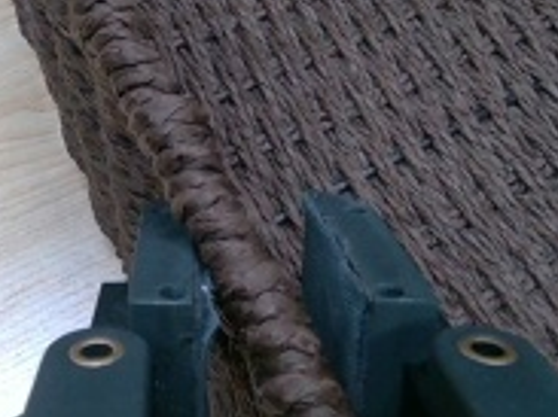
Input: Would you say the spot at <300, 345> lies more than 100 millimeters from where the camera is? Return a boolean.
Output: false
Input: please estimate depth for the spot at <532, 366>
Use mm.
Output: The distance from the camera to the spot at <532, 366> comes out to 72 millimeters.
Input: Work out how far the spot at <532, 366> is from the spot at <300, 345>. Use mm.
Output: The estimated distance from the spot at <300, 345> to the spot at <532, 366> is 26 millimeters.
